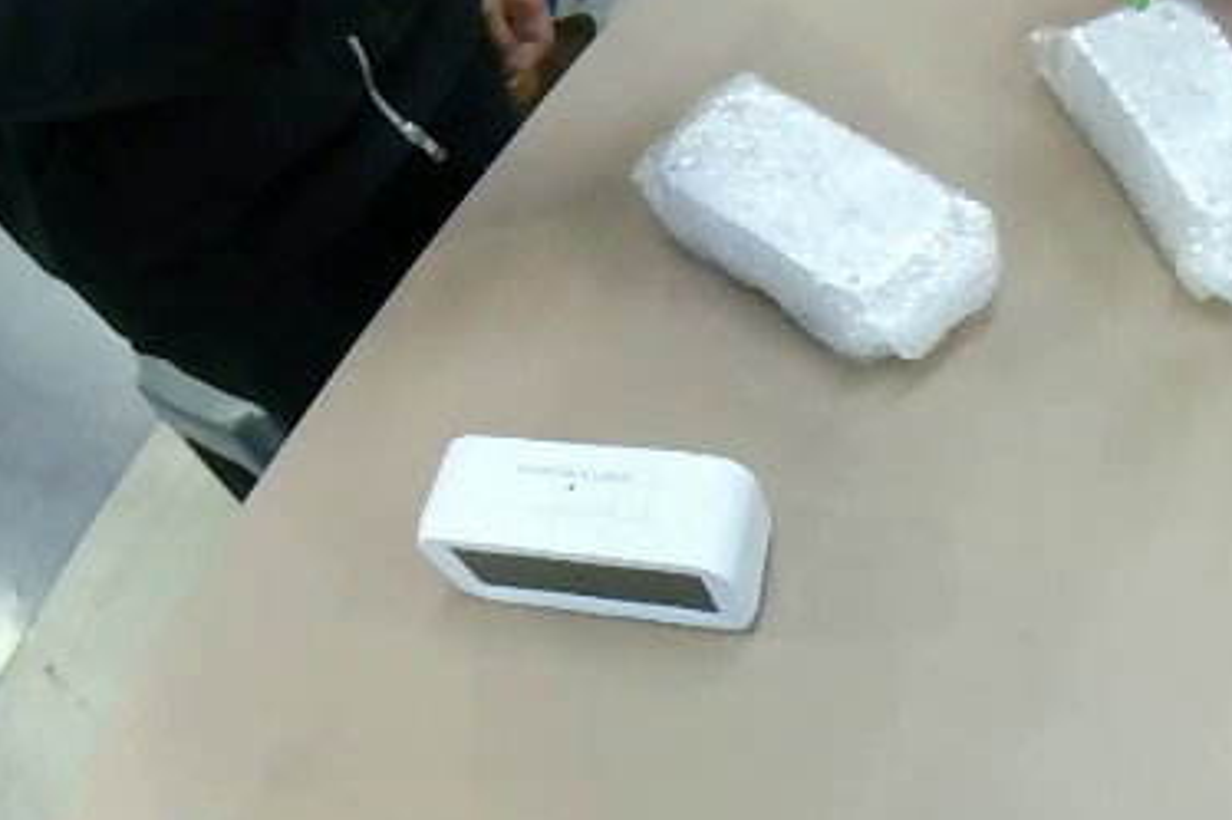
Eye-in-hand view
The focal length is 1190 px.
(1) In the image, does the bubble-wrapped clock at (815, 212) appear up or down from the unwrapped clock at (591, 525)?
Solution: up
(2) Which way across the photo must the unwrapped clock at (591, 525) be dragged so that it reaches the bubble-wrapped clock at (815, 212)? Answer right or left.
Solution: right
